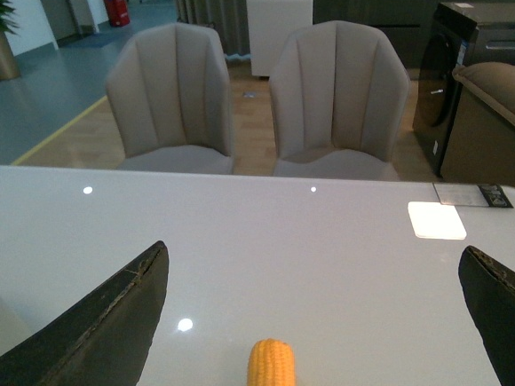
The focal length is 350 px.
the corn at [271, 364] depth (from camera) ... 35.8 centimetres.
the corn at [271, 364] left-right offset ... Left 2.2 centimetres.
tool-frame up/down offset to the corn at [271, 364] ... Down 27.4 centimetres.
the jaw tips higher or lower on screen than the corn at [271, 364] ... Higher.
